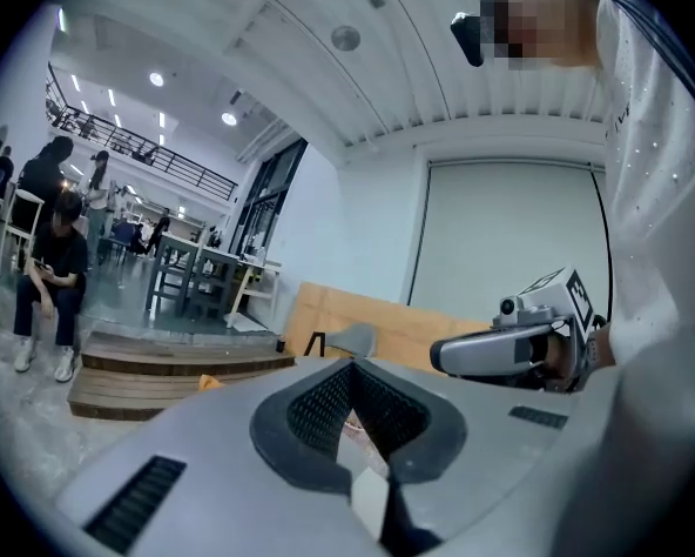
between pixel (223, 163) and pixel (316, 333) which is further from camera
pixel (223, 163)

Could you work out the distance between pixel (353, 289) and pixel (223, 163)? No need to be exact.
7.3 m

Which one is farther, camera-wise: pixel (459, 354) or pixel (437, 175)?
pixel (437, 175)

Which has more distance from the camera: pixel (227, 311) or pixel (353, 289)?
pixel (227, 311)

How far is pixel (198, 295) from me, looking through this camera? No need to be exact.
1.8 m

